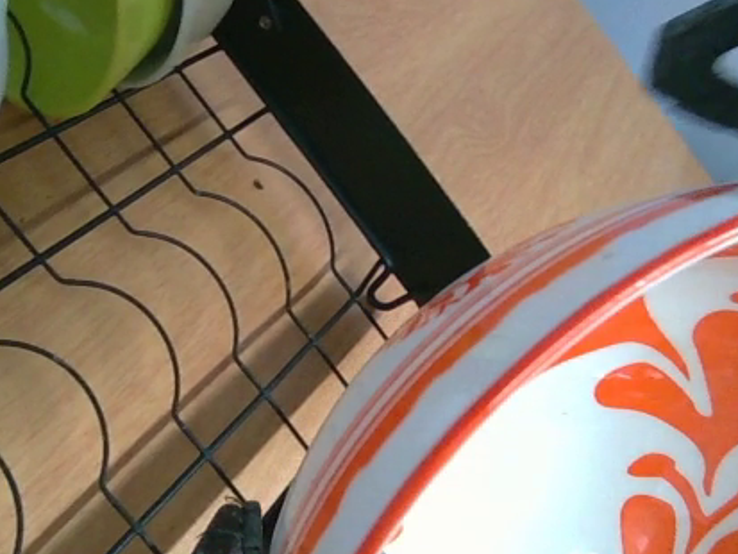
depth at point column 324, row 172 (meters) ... 0.33
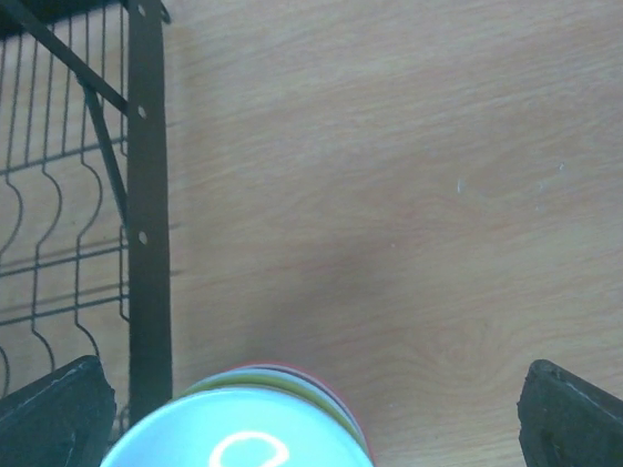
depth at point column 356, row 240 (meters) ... 0.30
